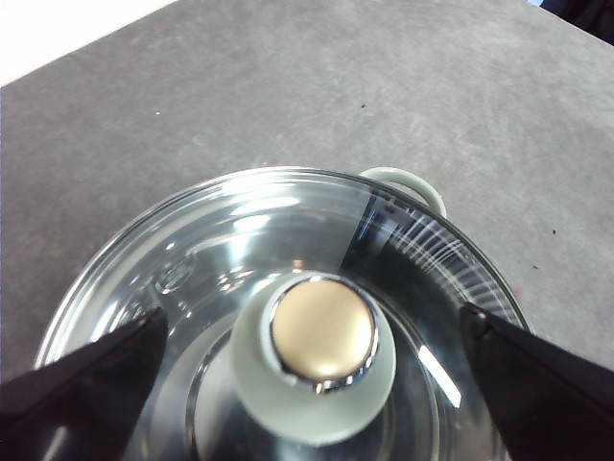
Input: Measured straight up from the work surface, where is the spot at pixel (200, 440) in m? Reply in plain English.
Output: Its height is 0.038 meters.
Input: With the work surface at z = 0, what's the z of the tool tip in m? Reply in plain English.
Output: The tips are 0.222 meters up.
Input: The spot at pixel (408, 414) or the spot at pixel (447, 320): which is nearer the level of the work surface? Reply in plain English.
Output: It's the spot at pixel (408, 414).
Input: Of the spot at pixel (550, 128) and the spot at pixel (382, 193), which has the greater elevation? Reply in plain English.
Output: It's the spot at pixel (382, 193).
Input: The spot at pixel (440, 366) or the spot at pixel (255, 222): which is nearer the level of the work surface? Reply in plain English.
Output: The spot at pixel (440, 366) is lower.
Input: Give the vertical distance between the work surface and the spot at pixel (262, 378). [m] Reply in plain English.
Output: It's 0.172 meters up.
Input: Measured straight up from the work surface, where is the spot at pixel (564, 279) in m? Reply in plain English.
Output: Its height is 0.000 meters.
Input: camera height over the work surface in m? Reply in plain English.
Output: It's 0.349 meters up.
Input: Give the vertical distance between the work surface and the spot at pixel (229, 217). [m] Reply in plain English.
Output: It's 0.123 meters up.
